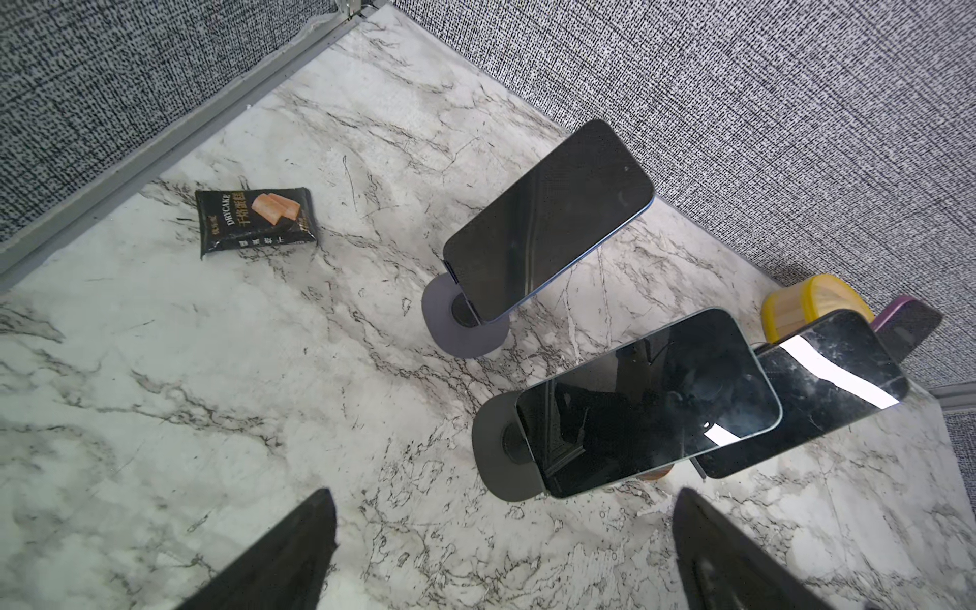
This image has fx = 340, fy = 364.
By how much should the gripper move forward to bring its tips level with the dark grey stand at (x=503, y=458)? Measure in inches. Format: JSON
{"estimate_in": 5}
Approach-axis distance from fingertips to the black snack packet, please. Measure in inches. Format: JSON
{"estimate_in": 8}
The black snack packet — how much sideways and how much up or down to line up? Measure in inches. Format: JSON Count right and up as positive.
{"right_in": -7, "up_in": 1}
